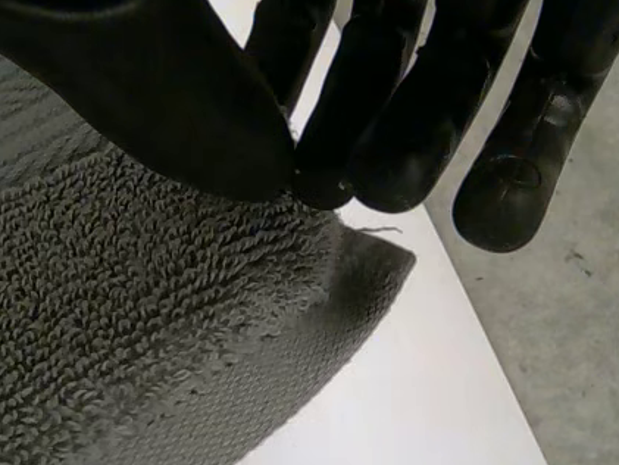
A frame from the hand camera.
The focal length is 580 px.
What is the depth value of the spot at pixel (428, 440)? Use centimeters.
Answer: 37.8 cm
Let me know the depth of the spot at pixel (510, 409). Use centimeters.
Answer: 52.9 cm
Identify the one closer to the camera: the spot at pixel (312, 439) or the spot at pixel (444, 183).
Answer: The spot at pixel (312, 439)
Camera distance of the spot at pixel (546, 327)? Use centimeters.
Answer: 53.3 cm
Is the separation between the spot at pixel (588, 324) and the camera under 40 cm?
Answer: No
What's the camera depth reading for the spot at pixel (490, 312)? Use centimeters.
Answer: 55.8 cm
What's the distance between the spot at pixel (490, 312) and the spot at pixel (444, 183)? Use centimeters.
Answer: 13.3 cm
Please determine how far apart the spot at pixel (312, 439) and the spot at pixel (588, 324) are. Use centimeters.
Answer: 34.2 cm
